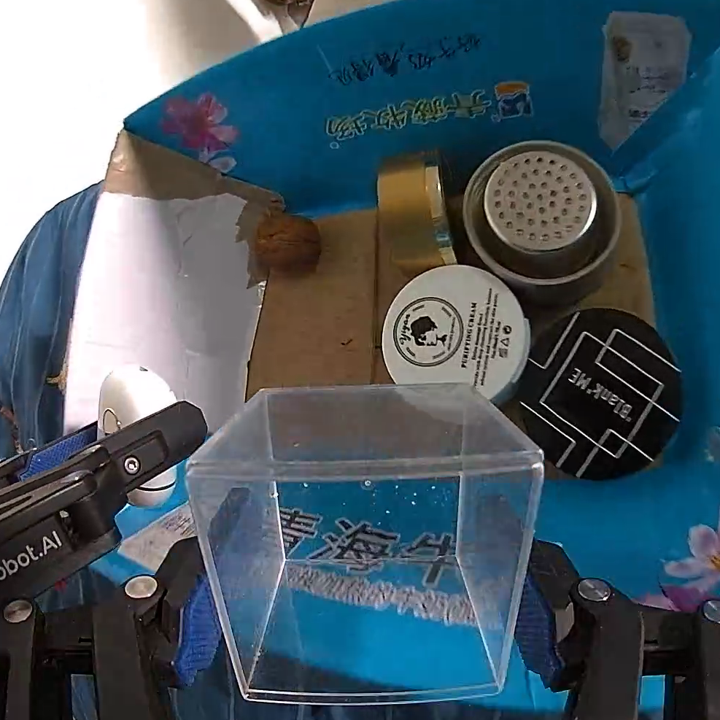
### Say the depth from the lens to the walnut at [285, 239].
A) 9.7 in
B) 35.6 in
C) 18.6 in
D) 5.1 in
A) 9.7 in

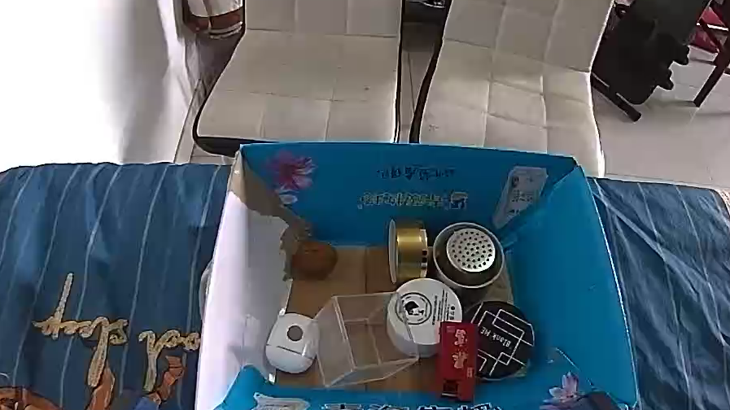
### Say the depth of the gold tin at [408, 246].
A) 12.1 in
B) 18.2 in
B) 18.2 in

